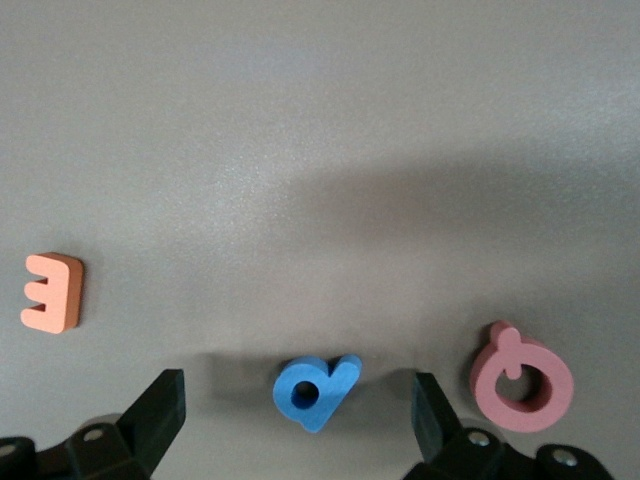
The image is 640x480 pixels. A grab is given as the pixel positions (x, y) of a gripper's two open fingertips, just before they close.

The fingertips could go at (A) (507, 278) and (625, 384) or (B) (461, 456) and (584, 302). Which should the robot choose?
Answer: B

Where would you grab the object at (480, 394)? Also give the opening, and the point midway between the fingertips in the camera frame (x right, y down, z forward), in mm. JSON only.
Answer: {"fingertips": [[452, 419], [583, 338]], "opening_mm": 56, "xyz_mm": [71, 50, 141]}

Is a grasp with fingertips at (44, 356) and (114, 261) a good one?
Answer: No

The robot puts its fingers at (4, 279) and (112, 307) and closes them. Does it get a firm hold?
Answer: Yes

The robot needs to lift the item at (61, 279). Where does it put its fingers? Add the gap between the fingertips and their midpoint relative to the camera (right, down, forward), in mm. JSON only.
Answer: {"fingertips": [[13, 281], [103, 301]], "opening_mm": 43, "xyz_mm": [-113, 20, 164]}

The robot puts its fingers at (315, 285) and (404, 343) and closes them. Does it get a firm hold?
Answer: No

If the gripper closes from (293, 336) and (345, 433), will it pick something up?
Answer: Yes

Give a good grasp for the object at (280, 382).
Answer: [[265, 344], [366, 412]]

